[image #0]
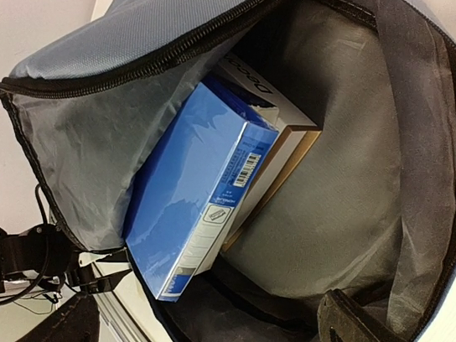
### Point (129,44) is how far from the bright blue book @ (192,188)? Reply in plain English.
About 0.086 m, straight-line.

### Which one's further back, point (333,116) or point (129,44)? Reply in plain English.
Point (333,116), it's more distant.

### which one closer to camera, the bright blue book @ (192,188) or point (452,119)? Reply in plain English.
Point (452,119) is the nearer one.

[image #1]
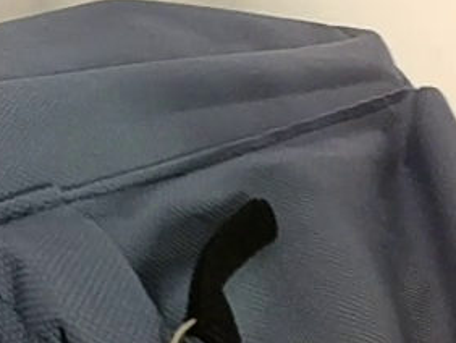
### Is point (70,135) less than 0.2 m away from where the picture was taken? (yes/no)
yes

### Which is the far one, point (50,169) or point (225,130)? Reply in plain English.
Point (225,130) is deeper.

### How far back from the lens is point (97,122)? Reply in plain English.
The camera is 0.122 m from point (97,122).

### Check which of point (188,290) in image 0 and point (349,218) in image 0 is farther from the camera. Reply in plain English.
Point (188,290) in image 0 is deeper.

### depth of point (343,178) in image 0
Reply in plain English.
About 0.186 m from the camera.

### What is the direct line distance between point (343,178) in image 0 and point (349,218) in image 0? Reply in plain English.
That's roughly 0.027 m.

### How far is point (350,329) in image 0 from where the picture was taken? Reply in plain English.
Point (350,329) in image 0 sits about 0.078 m away.

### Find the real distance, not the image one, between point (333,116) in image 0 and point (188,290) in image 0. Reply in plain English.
Around 0.195 m, point to point.

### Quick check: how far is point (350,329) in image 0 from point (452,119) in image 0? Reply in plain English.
Estimated: 0.101 m.

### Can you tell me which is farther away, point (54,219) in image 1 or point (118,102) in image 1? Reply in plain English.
The farther one is point (118,102) in image 1.

